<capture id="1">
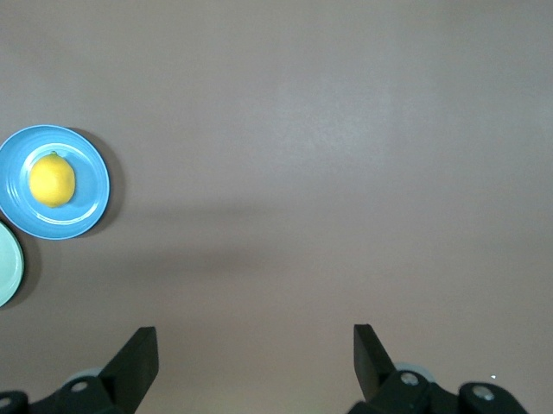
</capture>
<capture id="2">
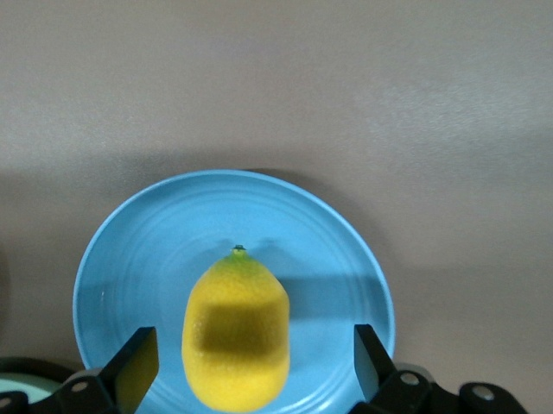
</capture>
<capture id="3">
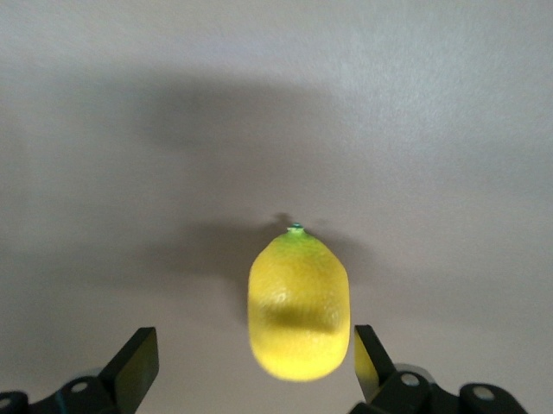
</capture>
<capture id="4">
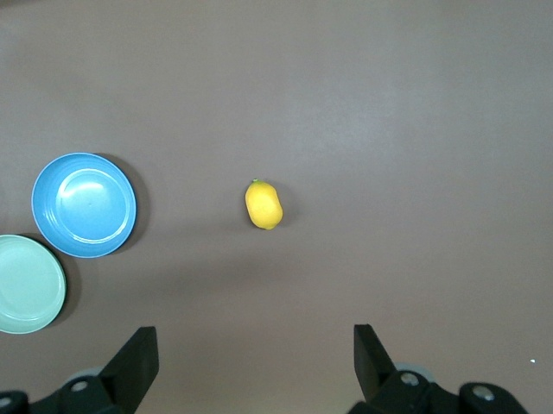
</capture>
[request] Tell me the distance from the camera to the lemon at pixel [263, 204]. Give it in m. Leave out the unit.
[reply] 0.565
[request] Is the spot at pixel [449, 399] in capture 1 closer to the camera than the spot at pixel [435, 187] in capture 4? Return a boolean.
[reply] true
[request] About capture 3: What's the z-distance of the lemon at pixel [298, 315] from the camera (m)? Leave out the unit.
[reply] 0.160
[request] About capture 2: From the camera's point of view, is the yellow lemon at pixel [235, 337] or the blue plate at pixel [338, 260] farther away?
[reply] blue plate
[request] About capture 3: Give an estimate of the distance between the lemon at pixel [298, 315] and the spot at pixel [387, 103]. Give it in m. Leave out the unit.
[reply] 0.122
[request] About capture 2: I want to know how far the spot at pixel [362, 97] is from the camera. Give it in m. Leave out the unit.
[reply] 0.195
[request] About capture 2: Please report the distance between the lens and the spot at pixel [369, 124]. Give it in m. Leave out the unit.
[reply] 0.198
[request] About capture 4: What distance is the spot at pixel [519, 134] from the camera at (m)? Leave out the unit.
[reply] 0.592
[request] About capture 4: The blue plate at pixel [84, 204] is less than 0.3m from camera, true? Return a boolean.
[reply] false
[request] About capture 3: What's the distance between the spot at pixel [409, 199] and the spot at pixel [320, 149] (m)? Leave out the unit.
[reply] 0.061
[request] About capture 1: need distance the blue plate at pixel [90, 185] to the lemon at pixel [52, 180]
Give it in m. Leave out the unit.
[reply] 0.061
